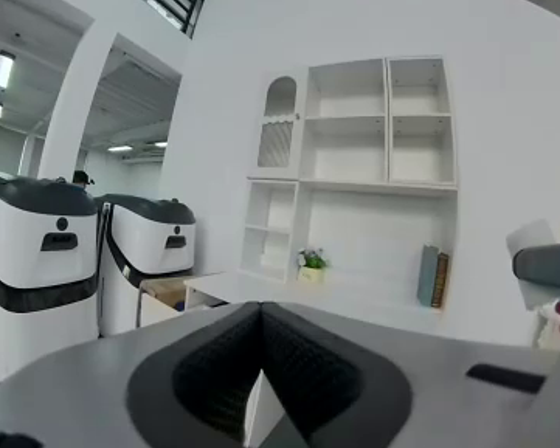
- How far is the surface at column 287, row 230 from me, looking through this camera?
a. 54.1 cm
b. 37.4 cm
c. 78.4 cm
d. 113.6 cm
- d
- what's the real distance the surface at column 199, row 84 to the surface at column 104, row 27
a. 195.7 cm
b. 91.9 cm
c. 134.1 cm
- b
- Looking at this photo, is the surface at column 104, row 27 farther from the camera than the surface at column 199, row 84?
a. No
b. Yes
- a
